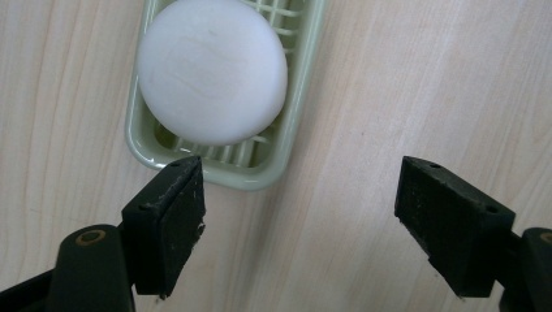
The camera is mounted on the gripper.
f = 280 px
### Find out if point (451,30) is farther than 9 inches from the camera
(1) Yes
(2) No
(2)

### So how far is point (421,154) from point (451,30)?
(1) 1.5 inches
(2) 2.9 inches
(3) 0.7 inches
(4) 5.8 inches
(2)

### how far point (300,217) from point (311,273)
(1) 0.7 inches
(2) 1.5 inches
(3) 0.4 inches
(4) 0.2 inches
(2)

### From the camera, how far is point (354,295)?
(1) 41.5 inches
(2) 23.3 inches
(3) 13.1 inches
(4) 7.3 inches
(4)

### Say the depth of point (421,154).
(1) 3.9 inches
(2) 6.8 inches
(2)

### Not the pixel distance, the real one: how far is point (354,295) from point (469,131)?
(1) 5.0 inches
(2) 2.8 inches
(1)

